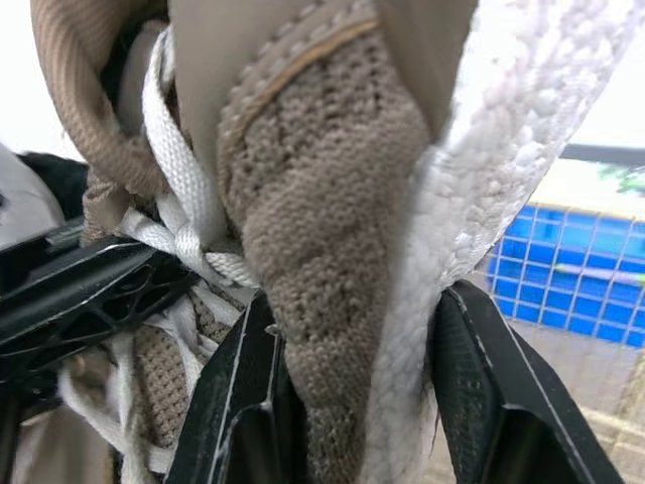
**I'm trying to figure out if the surface at (145, 299) or the surface at (466, 304) is closer to the camera. Which?**
The nearer one is the surface at (466, 304).

**Find the real distance, not the image one, between the surface at (211, 292) and the surface at (467, 379). Measure in mm.**
That's roughly 64 millimeters.

**What depth would a depth sensor at the camera report for the surface at (307, 426), in mm?**
It's about 64 millimeters away.

**The surface at (531, 179) closer than 40 millimeters to the lens?**
no

**I want the one farther from the camera, the surface at (420, 264) or the surface at (211, 292).**
The surface at (211, 292) is further away.

